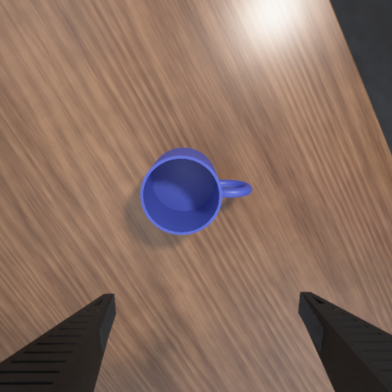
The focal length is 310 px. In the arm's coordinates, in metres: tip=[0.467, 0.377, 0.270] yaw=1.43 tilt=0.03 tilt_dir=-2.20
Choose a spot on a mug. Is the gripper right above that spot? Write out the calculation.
Mug: at (186, 191)
Going straight down, the gripper lands at: (198, 193)
Error right in the image ≈ -0.016 m
Error up in the image ≈ 0.003 m
Image right, in the arm's axes = (cos(yaw), sin(yaw)) = (cos(1.43), sin(1.43)) = (0.140, 0.990)
Image up, in the arm's axes = (-sin(yaw), cos(yaw)) = (-0.990, 0.140)
Move = error right × image right + error up × image up = -0.016 × (0.140, 0.990) + 0.003 × (-0.990, 0.140) = (-0.005, -0.015) m
Target = tip + move = (0.467, 0.377) + (-0.005, -0.015) = (0.462, 0.362) m
Distance to move = √((-0.005)² + (-0.015)²) = 0.016 m
Lined up (within 0.02 m)? 0.016 < 0.02, so yes
